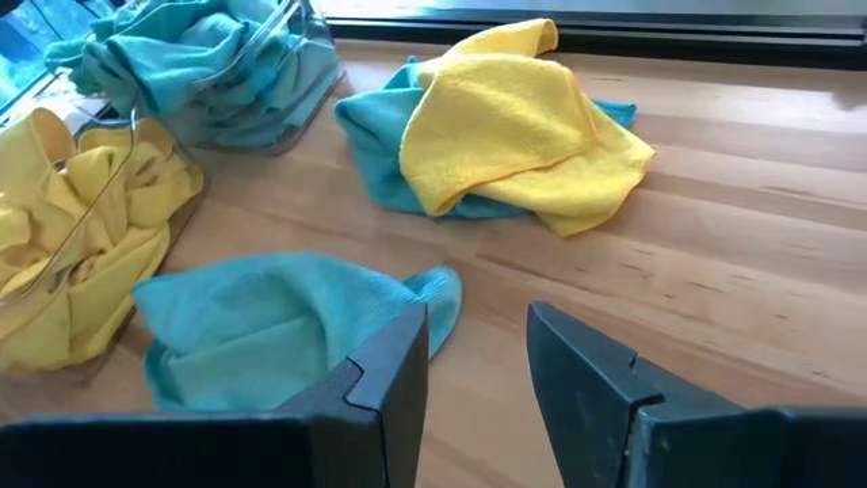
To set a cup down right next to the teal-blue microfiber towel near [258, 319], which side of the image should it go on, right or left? left
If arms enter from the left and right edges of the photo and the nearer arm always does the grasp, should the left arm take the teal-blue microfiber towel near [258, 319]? yes
